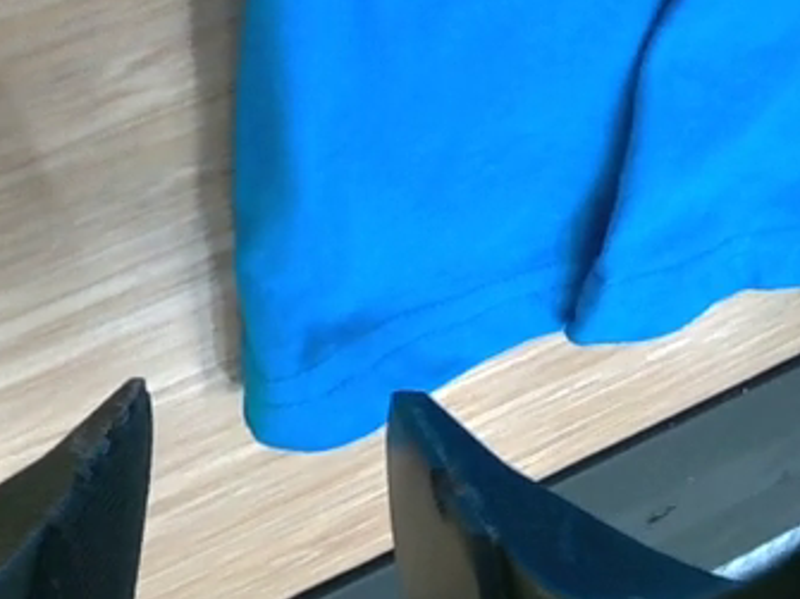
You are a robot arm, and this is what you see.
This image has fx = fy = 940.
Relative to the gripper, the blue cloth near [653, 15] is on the right.
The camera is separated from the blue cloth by 17.5 centimeters.
